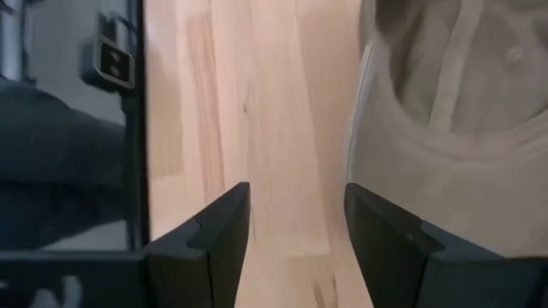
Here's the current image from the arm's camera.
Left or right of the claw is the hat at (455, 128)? right
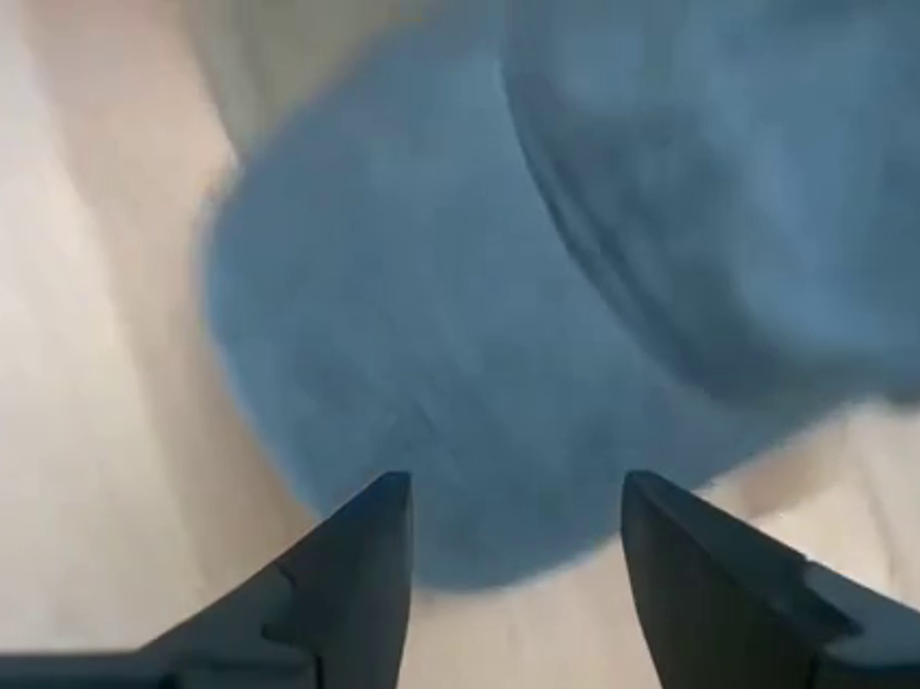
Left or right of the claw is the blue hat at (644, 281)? right
